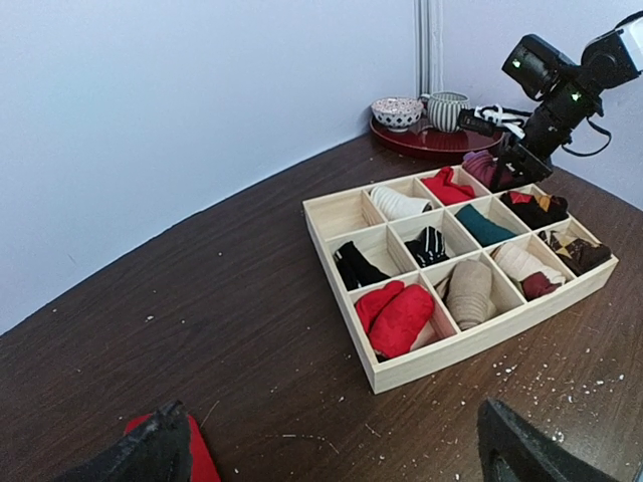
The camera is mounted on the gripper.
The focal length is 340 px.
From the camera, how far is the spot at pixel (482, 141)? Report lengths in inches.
Approximately 26.1 in
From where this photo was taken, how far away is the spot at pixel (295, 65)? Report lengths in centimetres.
Approximately 56.5 cm
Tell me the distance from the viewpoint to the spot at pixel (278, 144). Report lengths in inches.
Approximately 24.7 in
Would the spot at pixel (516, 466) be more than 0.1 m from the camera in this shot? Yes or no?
No
